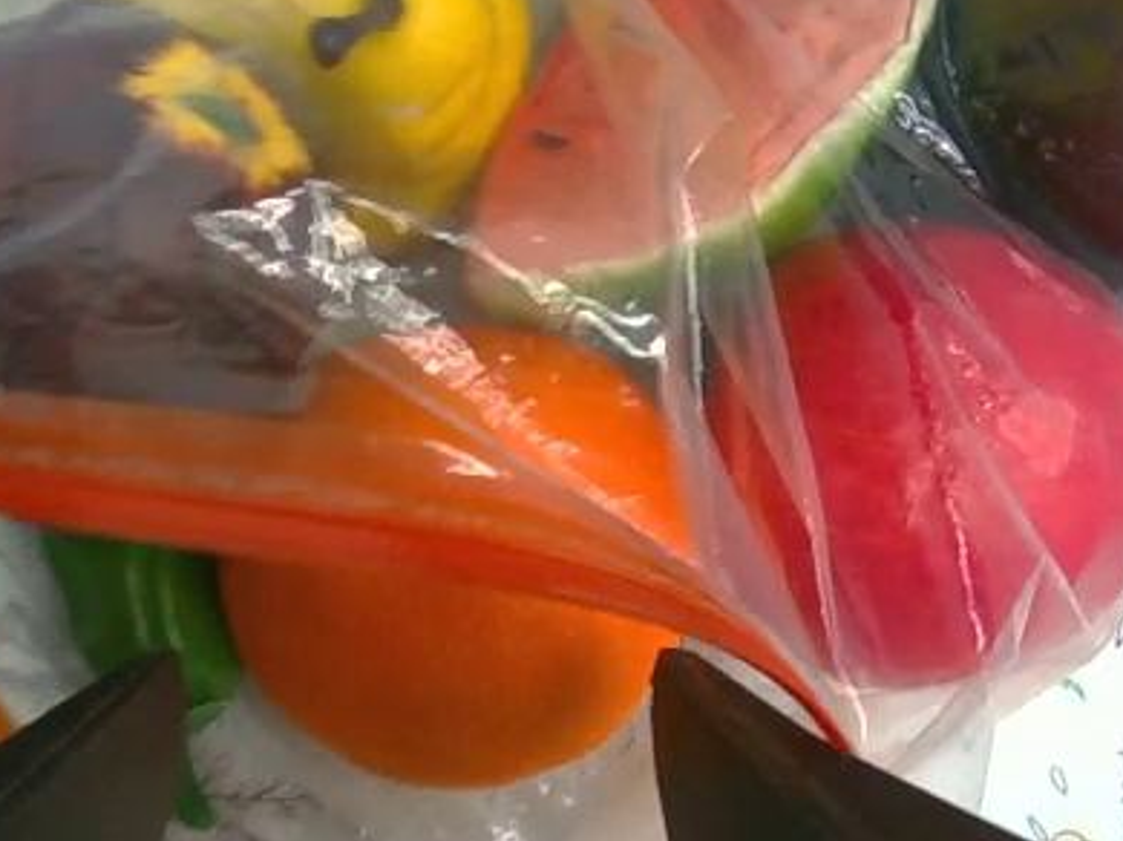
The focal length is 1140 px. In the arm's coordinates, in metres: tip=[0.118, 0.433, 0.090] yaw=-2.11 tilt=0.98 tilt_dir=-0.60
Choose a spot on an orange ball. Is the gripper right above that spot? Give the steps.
Orange ball: at (424, 623)
Going straight down, the gripper lands at: (408, 678)
Error right in the picture ≈ 0.003 m
Error up in the picture ≈ 0.007 m
Picture right, in the arm's axes = (cos(yaw), sin(yaw)) = (cos(-2.11), sin(-2.11)) = (-0.513, -0.858)
Picture up, in the arm's axes = (-sin(yaw), cos(yaw)) = (0.858, -0.513)
Move = error right × picture right + error up × picture up = 0.003 × (-0.513, -0.858) + 0.007 × (0.858, -0.513) = (0.004, -0.006) m
New position = tip + move = (0.118, 0.433) + (0.004, -0.006) = (0.122, 0.427) m
Length of the move = √(0.004² + (-0.006)²) = 0.007 m
Lined up (within 0.02 m)? 0.007 < 0.02, so yes
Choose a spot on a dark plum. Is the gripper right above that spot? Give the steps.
Dark plum: at (53, 177)
Going straight down, the gripper lands at: (408, 678)
Error right in the picture ≈ -0.044 m
Error up in the picture ≈ 0.058 m
Picture right, in the arm's axes = (cos(yaw), sin(yaw)) = (cos(-2.11), sin(-2.11)) = (-0.513, -0.858)
Picture up, in the arm's axes = (-sin(yaw), cos(yaw)) = (0.858, -0.513)
Move = error right × picture right + error up × picture up = -0.044 × (-0.513, -0.858) + 0.058 × (0.858, -0.513) = (0.072, 0.008) m
New position = tip + move = (0.118, 0.433) + (0.072, 0.008) = (0.190, 0.441) m
Length of the move = √(0.072² + 0.008²) = 0.072 m
Lined up (within 0.02 m)? 0.072 ≥ 0.02, so no
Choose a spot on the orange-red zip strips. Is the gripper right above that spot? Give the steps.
Orange-red zip strips: at (226, 479)
Going straight down, the gripper lands at: (408, 678)
Error right in the picture ≈ -0.023 m
Error up in the picture ≈ 0.022 m
Picture right, in the arm's axes = (cos(yaw), sin(yaw)) = (cos(-2.11), sin(-2.11)) = (-0.513, -0.858)
Picture up, in the arm's axes = (-sin(yaw), cos(yaw)) = (0.858, -0.513)
Move = error right × picture right + error up × picture up = -0.023 × (-0.513, -0.858) + 0.022 × (0.858, -0.513) = (0.031, 0.008) m
New position = tip + move = (0.118, 0.433) + (0.031, 0.008) = (0.149, 0.441) m
Length of the move = √(0.031² + 0.008²) = 0.032 m
Lined up (within 0.02 m)? 0.032 ≥ 0.02, so no
